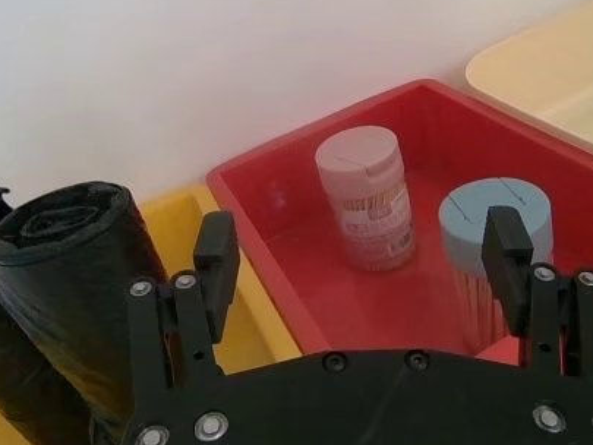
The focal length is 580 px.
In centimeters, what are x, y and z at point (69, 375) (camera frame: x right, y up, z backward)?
(-7.8, -5.2, -21.2)

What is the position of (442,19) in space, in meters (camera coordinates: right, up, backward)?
(0.113, 0.157, -0.427)

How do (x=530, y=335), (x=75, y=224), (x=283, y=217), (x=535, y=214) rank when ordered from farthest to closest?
(x=283, y=217) > (x=535, y=214) > (x=75, y=224) > (x=530, y=335)

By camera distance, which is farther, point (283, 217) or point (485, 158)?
point (283, 217)

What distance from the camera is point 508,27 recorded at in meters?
0.452

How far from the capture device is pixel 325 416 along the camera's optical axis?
11.0 centimetres

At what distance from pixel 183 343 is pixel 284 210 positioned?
278 mm

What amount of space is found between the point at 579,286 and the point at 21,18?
324 mm

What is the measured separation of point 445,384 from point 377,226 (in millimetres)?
235

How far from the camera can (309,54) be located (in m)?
0.403

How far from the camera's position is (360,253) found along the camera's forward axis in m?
0.362

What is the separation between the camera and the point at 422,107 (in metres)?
0.421

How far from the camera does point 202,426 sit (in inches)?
4.38

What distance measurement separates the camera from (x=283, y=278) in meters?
0.281

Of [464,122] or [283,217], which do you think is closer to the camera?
[464,122]

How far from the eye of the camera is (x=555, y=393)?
10.9 cm

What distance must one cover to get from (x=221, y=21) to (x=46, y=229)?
226 mm

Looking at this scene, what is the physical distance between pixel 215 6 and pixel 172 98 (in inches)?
2.62

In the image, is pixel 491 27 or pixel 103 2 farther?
pixel 491 27

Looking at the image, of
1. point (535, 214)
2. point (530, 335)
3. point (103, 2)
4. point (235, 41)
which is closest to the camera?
point (530, 335)

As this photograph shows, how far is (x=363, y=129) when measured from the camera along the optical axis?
355mm

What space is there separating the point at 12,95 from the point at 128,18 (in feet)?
0.267

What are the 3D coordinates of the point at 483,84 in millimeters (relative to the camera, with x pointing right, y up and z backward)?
(144, 106, -426)
